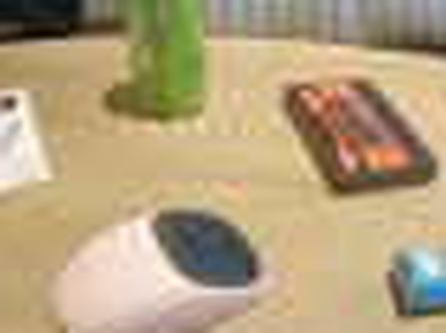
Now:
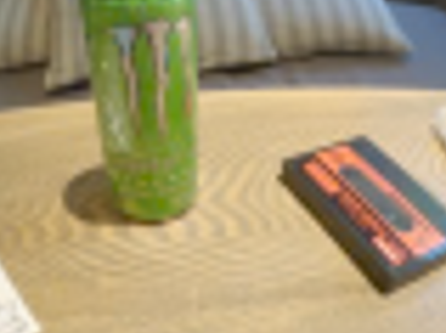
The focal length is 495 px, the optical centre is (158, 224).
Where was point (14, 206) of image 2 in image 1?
[64, 100]
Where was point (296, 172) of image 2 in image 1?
[292, 96]
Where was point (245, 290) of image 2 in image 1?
[216, 172]
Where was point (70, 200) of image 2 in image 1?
[107, 98]
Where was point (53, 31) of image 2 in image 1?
out of view
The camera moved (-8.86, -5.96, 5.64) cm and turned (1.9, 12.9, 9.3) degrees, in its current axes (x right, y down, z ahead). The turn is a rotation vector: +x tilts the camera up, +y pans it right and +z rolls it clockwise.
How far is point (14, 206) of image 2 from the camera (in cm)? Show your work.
In image 1: (64, 100)
Lens distortion: too large to triangulate
Depth ≈ 33.1 cm
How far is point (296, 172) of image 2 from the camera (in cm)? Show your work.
In image 1: (292, 96)
Lens distortion: too large to triangulate
Depth ≈ 31.8 cm
